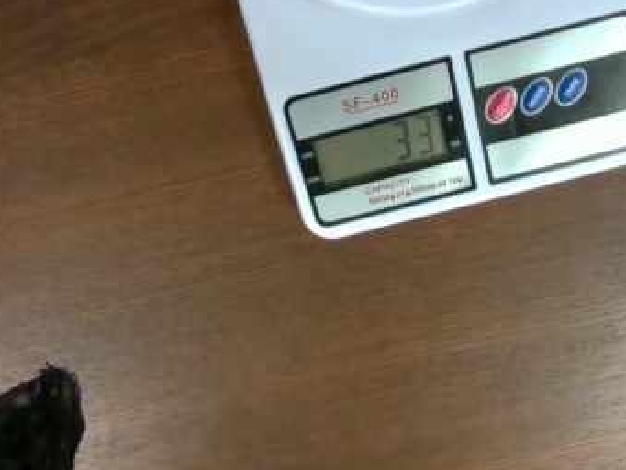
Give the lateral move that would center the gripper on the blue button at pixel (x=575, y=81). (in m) Around 0.082 m right.
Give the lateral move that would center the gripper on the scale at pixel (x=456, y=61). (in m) Around 0.034 m right.
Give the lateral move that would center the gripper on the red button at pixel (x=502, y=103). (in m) Around 0.053 m right.
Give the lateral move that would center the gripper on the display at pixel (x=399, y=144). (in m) Around 0.012 m right.
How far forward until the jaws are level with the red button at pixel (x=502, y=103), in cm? 16.2 cm forward.
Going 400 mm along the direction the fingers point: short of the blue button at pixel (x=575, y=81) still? No.
